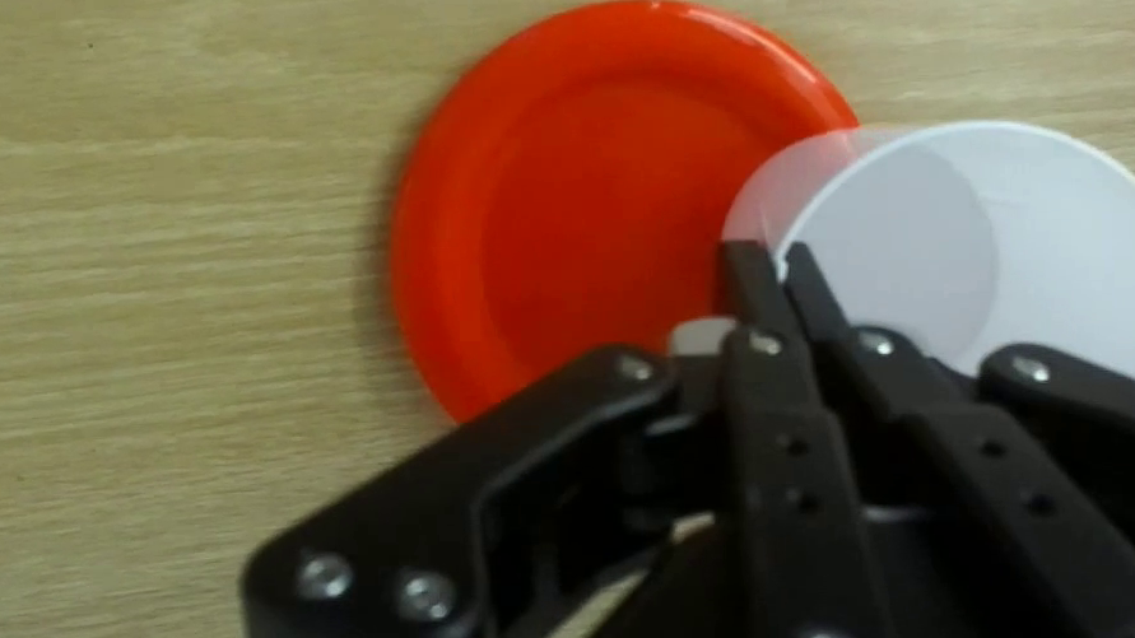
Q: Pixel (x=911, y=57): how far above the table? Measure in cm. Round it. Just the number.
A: 0
